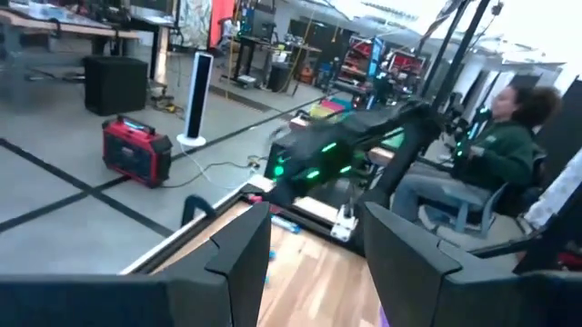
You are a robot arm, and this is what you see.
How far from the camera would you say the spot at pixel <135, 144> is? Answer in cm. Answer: 213
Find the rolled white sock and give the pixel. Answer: not in this picture
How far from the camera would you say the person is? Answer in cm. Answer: 173
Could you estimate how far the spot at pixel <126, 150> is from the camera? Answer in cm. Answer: 218
